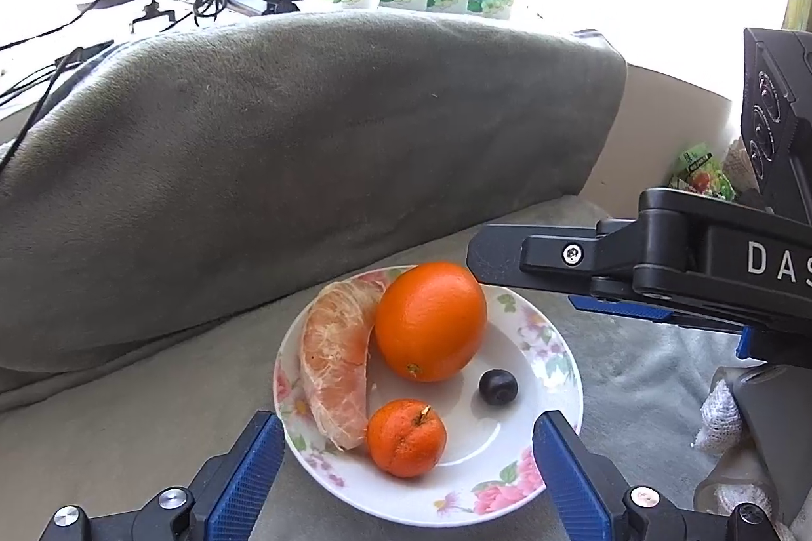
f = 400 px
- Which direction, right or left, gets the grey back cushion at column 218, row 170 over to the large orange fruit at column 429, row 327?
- Right.
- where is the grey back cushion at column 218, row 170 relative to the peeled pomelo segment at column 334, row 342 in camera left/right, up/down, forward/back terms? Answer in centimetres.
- 6 centimeters to the left, then 9 centimeters up, then 2 centimeters back.
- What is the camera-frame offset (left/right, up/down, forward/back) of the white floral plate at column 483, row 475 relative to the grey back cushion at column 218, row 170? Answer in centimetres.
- 14 centimeters to the right, then 16 centimeters down, then 1 centimeter forward.
